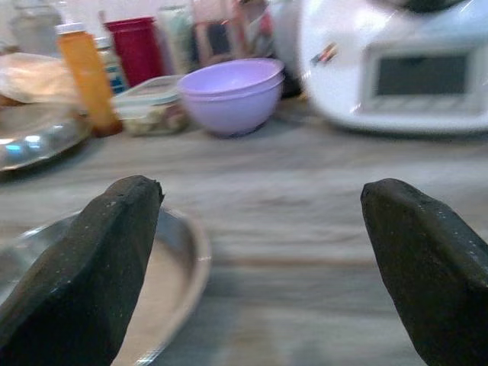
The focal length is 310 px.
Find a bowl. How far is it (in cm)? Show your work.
Location: (227, 116)
Opposite edges: (191, 117), (276, 104)
Apparent size = √((276 − 191)² + (117 − 104)²) = 86 px
True size ≈ 11.3 cm
Distance from the camera = focal length × true size / apparent size = 310 × 11.3 / 86 = 40.7 cm
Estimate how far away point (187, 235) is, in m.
0.20
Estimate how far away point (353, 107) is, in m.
0.35
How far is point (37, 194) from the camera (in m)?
0.34
